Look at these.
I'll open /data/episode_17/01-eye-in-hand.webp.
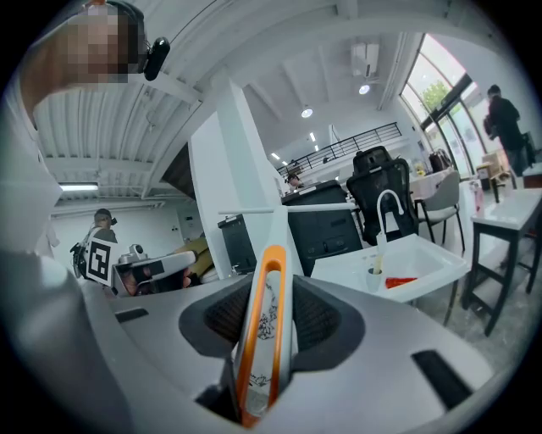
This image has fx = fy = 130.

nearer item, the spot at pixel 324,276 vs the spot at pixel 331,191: the spot at pixel 324,276
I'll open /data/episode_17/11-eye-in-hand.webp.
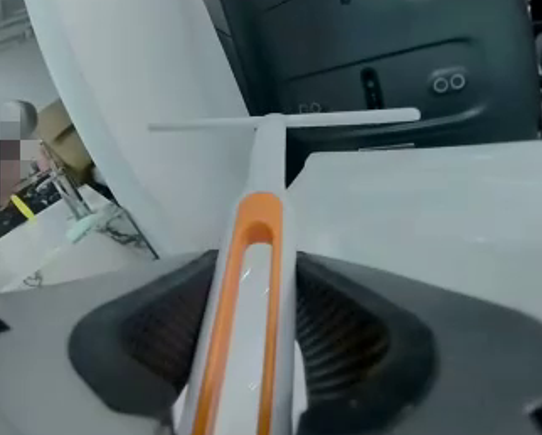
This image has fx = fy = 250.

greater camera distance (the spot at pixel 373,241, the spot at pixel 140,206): the spot at pixel 140,206
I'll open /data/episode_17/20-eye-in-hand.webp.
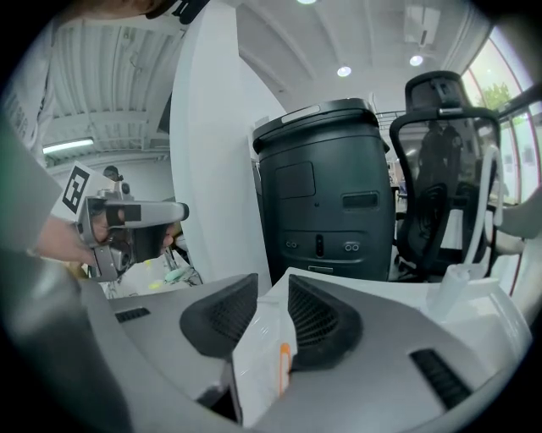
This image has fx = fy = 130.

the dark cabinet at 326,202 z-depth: 0.41m
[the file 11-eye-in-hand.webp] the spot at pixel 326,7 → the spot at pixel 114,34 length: 0.31m
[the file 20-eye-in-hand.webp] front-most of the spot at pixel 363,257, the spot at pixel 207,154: the spot at pixel 207,154
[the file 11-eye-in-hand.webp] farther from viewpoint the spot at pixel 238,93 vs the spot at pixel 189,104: the spot at pixel 238,93
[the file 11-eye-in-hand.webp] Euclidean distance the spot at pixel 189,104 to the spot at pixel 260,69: 0.17m
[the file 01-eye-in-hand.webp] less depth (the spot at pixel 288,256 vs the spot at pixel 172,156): the spot at pixel 288,256
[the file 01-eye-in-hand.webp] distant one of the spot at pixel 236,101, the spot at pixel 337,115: the spot at pixel 337,115
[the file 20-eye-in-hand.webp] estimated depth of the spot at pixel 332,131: 0.35m
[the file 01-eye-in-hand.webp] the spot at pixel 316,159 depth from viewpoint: 5.32m
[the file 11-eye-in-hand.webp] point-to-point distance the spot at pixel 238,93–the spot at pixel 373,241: 0.33m
